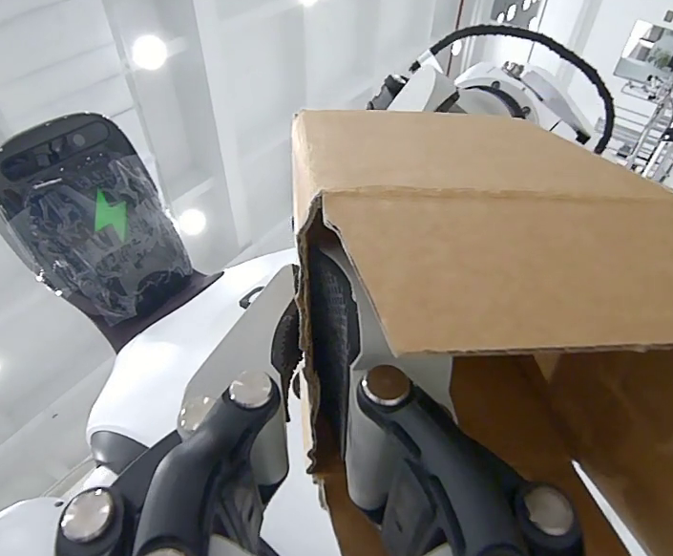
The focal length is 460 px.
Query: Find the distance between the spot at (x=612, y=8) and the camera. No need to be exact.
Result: 639 cm
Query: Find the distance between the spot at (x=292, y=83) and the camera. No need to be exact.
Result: 489 cm
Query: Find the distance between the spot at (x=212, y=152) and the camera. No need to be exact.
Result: 436 cm
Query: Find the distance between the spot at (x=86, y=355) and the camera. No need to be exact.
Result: 421 cm
